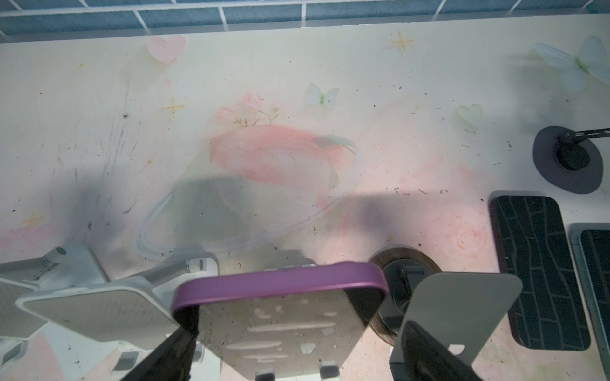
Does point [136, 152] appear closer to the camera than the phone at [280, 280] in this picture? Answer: No
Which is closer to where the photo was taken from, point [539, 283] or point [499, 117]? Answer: Point [539, 283]
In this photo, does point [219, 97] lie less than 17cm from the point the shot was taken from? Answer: No
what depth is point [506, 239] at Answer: 23.3cm
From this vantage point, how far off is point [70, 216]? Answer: 24.2cm
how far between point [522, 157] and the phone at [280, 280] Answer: 35.6cm
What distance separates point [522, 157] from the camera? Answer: 26.5cm
